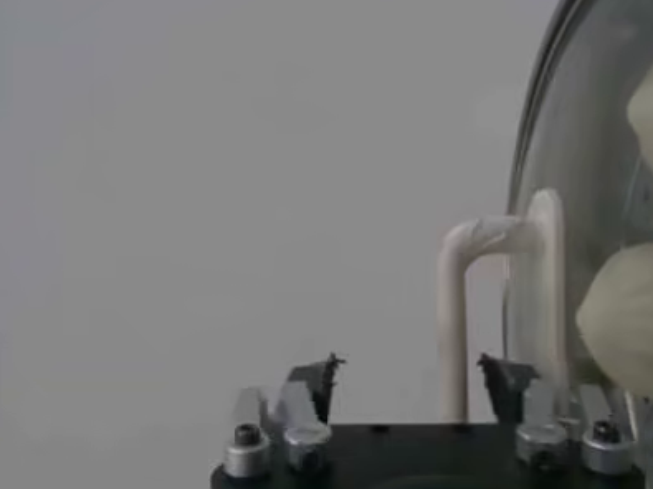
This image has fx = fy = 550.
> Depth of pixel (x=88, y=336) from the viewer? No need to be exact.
The camera is 526 mm from pixel (x=88, y=336).
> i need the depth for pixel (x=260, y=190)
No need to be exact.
540 mm.
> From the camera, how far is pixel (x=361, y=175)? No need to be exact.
Its depth is about 537 mm.
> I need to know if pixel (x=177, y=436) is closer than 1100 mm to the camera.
yes
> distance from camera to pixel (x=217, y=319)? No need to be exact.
Estimated at 527 mm.
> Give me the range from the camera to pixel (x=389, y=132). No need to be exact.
Maybe 541 mm.
